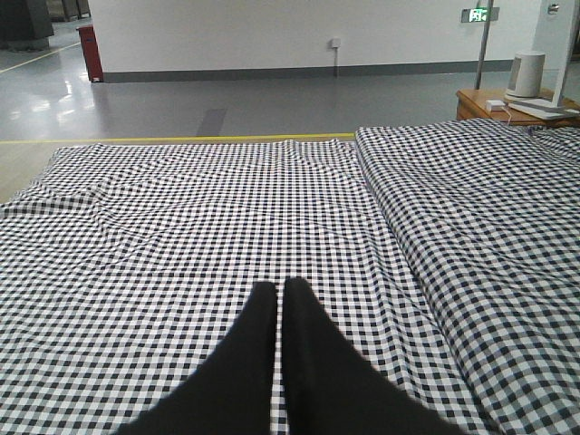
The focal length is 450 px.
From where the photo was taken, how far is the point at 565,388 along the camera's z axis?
1.705 feet

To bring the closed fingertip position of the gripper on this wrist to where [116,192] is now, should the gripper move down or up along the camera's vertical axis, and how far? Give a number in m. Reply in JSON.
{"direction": "up", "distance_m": 0.045}

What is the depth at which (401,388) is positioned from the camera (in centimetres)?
61.3

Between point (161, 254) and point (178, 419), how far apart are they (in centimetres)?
91.8

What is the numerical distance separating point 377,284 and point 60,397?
0.535 meters

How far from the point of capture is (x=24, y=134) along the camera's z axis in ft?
10.621

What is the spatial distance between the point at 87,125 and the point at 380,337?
125.25 inches

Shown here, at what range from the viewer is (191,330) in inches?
29.01

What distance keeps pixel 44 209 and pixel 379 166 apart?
0.860 meters

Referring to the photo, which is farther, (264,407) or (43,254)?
(43,254)

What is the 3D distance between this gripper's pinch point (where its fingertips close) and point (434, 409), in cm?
57.4

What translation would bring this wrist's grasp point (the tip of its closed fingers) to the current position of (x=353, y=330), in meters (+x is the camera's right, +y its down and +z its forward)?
(0.119, 0.184, 0.610)

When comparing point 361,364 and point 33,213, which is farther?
point 33,213

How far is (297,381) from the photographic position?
77 millimetres

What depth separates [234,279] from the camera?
2.819ft

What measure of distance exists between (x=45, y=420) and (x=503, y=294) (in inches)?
26.15

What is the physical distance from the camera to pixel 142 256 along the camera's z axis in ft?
3.094

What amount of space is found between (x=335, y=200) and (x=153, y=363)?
616mm

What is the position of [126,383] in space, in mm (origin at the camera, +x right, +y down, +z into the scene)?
(-219, 264, 645)

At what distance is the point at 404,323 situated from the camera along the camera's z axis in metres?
0.738

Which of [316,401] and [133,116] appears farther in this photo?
[133,116]

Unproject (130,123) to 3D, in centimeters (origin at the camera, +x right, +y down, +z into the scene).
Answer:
(-111.4, -55.7, 336.9)

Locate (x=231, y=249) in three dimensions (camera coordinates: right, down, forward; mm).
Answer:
(-103, 109, 953)

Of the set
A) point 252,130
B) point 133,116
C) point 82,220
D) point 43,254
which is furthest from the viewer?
point 133,116

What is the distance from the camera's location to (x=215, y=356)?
80 mm

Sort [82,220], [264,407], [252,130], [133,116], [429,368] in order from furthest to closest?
[133,116] > [252,130] > [82,220] > [429,368] > [264,407]

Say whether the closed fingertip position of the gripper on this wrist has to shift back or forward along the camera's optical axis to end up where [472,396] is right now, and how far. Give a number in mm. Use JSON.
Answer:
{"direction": "forward", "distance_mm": 488}
